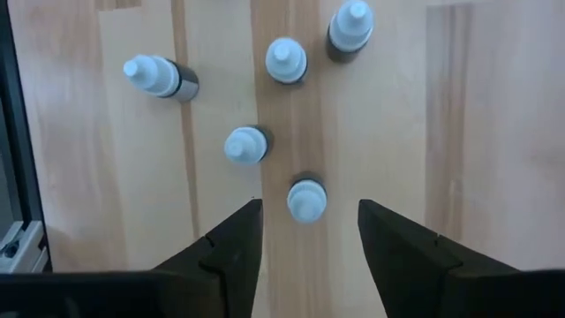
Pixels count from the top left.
After a left-right flip of the image, is the small bottle located at (157, 76) to the left or right of the white cap located at (285, 58)?
Answer:
right
Turn this picture upside down. Is the white cap located at (285, 58) then on the right or left of the small bottle located at (157, 76)?
Answer:
left
